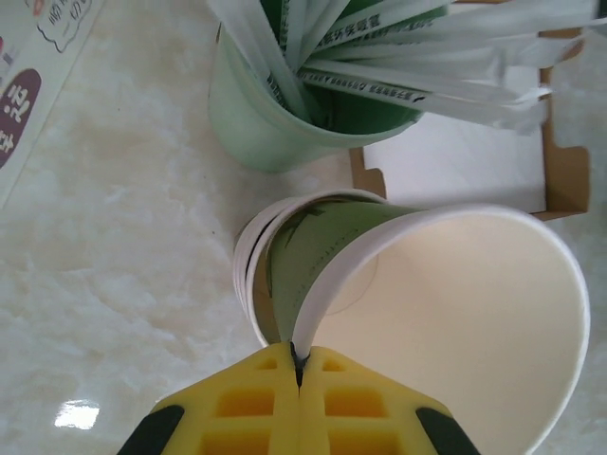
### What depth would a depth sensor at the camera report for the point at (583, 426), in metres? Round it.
0.43 m

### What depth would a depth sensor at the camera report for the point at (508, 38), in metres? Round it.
0.15 m

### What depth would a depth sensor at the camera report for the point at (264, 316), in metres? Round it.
0.16 m

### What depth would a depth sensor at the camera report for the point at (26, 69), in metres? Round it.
0.22 m

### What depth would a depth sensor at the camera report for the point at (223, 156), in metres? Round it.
0.30 m

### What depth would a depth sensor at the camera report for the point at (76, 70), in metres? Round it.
0.27 m

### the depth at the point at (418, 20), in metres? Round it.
0.19 m

